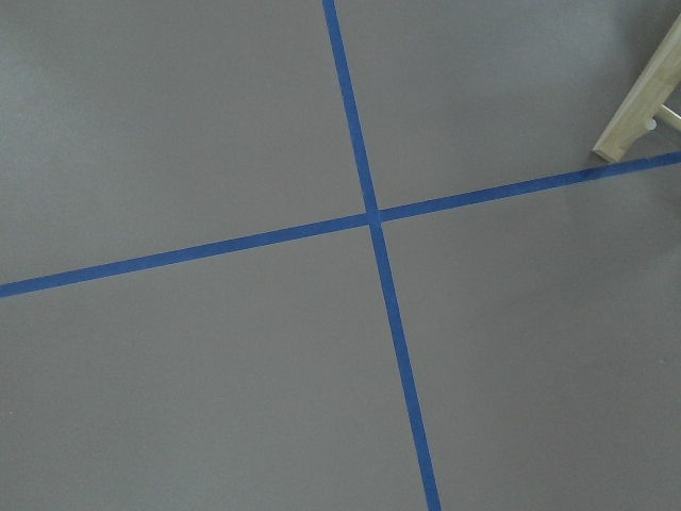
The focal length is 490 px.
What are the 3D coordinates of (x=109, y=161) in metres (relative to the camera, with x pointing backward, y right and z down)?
(-0.401, -0.188, -0.078)

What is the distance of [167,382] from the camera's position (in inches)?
15.36

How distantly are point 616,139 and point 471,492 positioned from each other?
302mm

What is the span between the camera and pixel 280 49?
1.347 feet

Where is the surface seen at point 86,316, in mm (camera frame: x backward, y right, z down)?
(-392, -202, 47)

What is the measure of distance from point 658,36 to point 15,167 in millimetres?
547

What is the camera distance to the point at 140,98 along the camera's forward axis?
406 millimetres

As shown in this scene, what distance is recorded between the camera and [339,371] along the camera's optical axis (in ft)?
1.291

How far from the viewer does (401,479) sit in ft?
1.275

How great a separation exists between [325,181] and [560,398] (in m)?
0.258

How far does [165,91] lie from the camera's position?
0.406m

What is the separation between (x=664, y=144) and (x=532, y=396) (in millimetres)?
237

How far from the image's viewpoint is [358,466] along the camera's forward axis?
388 mm

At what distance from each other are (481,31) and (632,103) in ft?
0.442

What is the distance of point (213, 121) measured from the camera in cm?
40.5

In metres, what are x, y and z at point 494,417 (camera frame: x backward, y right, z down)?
(-0.394, 0.123, 0.128)

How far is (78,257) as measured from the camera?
0.395 meters

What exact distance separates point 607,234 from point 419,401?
0.675 feet
